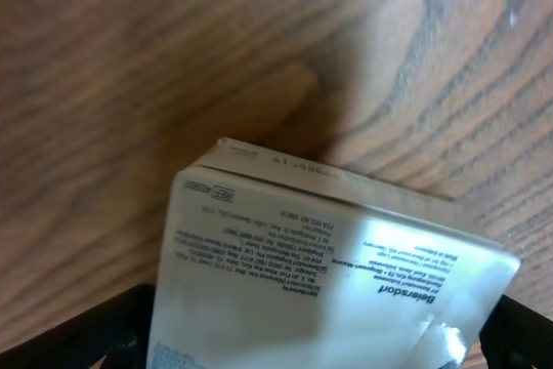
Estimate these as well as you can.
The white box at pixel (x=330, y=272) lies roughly 24 millimeters from the fingertips.
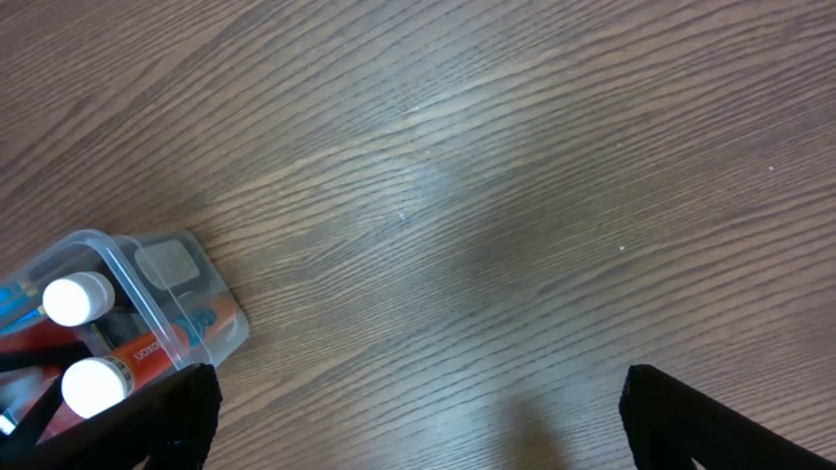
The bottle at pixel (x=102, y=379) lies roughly 222 millimeters from the fingertips.
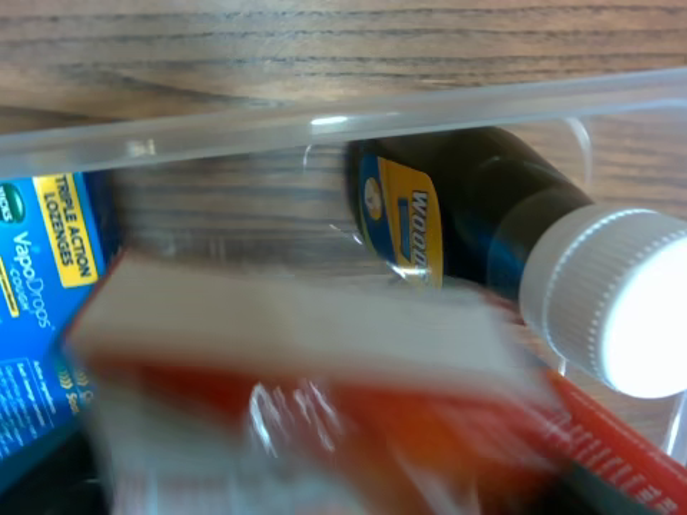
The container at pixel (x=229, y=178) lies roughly 97 millimeters from the fingertips.
